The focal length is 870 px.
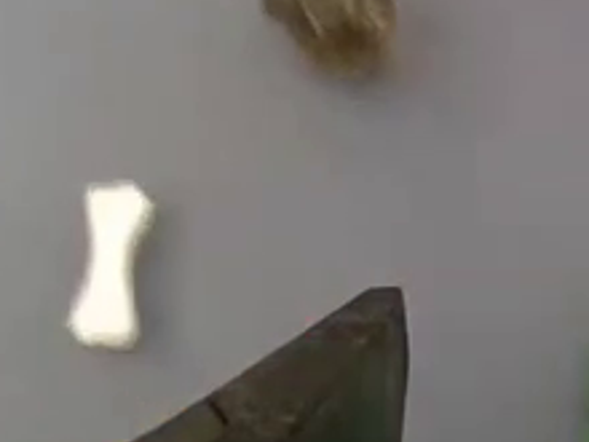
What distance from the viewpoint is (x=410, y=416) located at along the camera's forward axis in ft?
0.437

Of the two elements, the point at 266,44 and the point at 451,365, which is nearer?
the point at 451,365

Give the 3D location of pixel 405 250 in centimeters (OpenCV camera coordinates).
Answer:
(1.8, 0.5, 14.2)

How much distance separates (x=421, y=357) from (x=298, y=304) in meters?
0.022

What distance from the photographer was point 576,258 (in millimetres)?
135

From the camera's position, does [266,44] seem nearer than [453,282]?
No

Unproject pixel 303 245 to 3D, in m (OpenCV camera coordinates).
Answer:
(0.002, 0.004, 0.146)

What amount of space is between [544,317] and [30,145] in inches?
3.61

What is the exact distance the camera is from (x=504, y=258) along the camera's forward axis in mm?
138

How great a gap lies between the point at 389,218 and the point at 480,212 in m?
0.015

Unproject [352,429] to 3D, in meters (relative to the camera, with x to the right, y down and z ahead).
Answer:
(0.006, 0.020, 0.083)

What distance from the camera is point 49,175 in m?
0.159

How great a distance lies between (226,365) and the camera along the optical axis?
0.467 ft

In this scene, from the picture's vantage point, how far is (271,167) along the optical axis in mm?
152

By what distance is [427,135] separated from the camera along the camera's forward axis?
14.7 cm

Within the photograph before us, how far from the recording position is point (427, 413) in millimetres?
133

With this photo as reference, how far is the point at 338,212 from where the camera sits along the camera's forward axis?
14.6 centimetres

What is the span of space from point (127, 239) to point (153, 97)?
0.027 m
